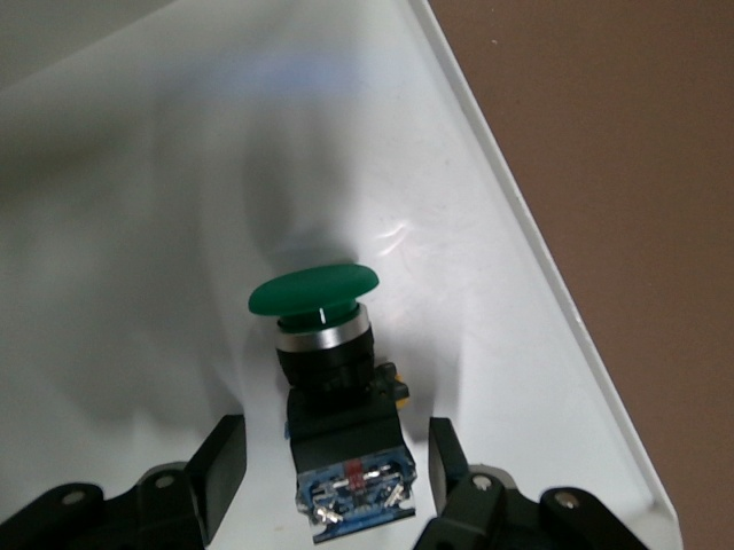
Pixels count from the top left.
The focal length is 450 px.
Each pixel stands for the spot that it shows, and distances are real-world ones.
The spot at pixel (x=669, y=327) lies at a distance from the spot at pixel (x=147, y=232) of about 27.5 centimeters.
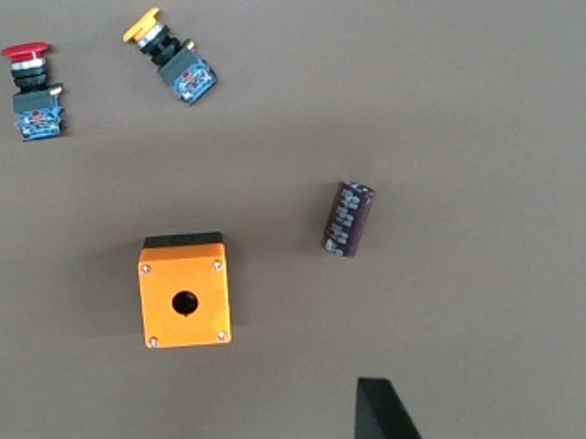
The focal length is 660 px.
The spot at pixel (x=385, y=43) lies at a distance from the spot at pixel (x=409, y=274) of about 21.6 centimeters.
